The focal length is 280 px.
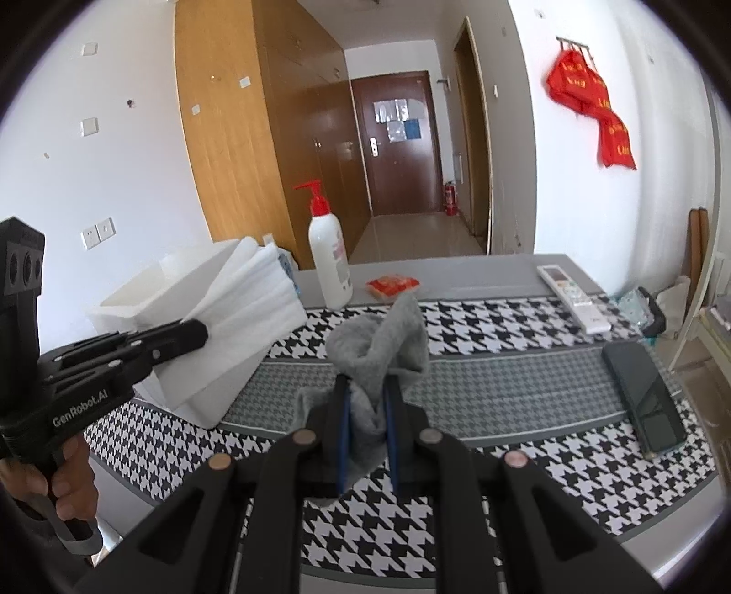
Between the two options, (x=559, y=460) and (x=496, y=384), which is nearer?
(x=559, y=460)

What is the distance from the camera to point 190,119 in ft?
3.623

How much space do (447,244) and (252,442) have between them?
2.633 m

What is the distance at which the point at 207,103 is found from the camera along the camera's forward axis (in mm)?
1055

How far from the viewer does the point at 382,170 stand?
3.454 metres

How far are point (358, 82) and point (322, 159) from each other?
2.048m

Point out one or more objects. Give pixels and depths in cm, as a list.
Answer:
- grey sock (379,352): 11.3 cm
- houndstooth mat (503,366): 28.5 cm

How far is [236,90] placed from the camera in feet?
3.342

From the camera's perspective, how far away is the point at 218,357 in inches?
6.37

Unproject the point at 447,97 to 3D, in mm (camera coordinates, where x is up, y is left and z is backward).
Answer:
(2609, -993, -2583)

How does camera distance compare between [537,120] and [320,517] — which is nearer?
[320,517]

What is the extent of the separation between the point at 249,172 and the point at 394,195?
2677mm

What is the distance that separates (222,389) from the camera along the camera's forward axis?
0.926ft

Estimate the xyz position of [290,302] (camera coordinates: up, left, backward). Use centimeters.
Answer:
(0.6, 5.2, -18.6)

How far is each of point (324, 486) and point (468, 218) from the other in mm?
3123

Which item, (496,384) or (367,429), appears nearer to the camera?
(367,429)

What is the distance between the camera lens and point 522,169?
1146 millimetres

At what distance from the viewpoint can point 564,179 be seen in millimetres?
965
